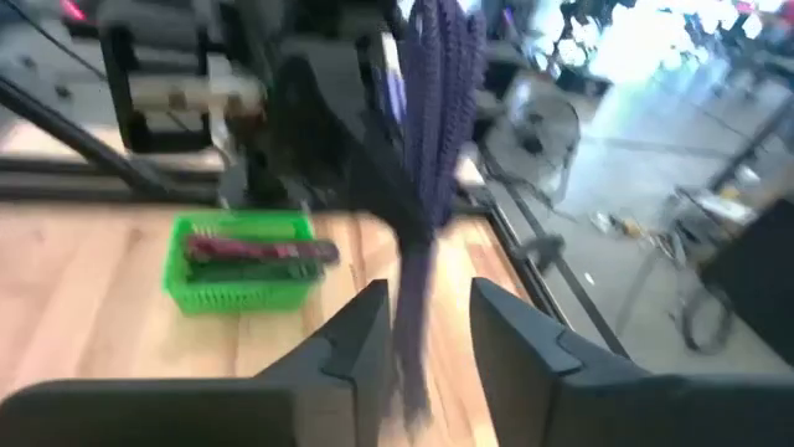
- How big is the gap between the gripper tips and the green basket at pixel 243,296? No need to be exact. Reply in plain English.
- The straight-line distance between the gripper tips and the green basket at pixel 243,296 is 36 cm.
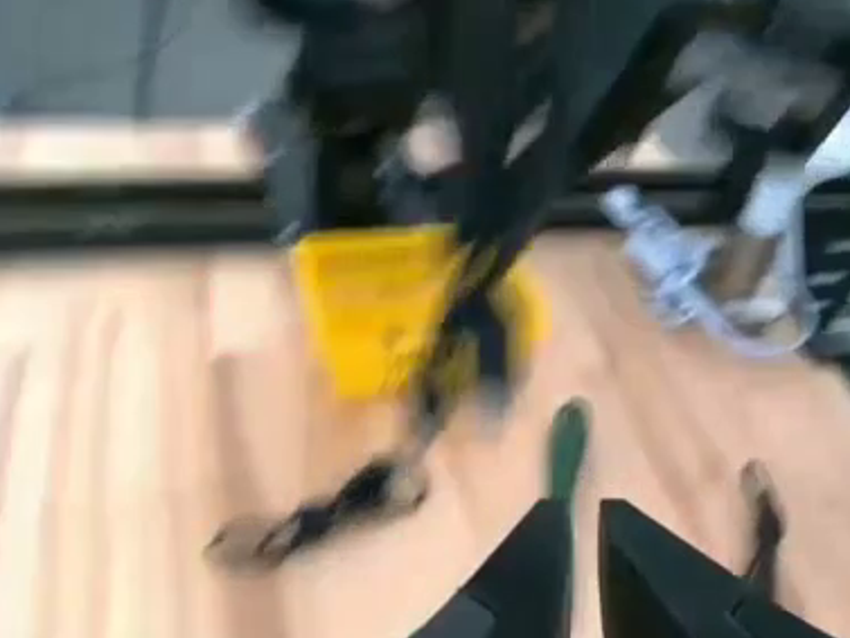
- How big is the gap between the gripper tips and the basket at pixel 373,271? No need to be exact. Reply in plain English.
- The straight-line distance between the gripper tips and the basket at pixel 373,271 is 43 cm.
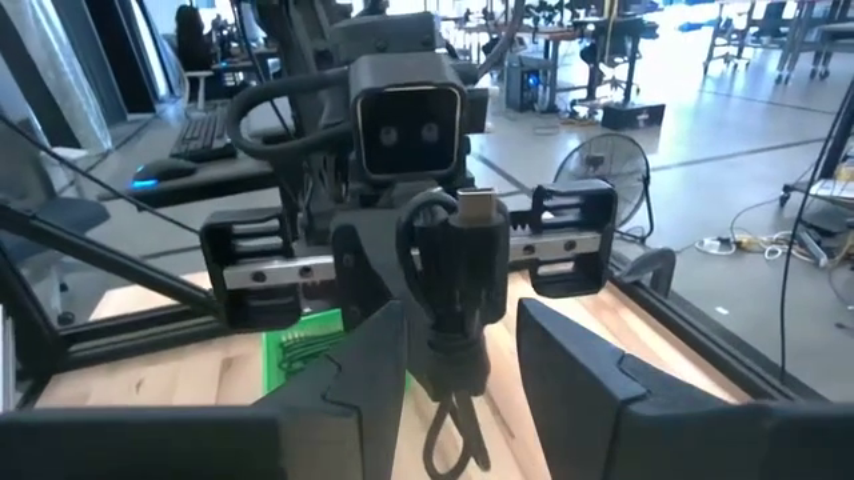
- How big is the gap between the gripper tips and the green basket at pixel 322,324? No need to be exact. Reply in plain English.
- The straight-line distance between the gripper tips and the green basket at pixel 322,324 is 41 cm.
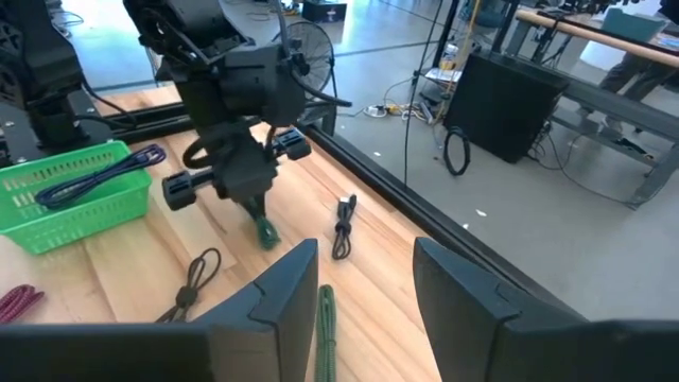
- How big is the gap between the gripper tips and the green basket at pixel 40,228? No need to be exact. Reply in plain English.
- The straight-line distance between the gripper tips and the green basket at pixel 40,228 is 41 cm.
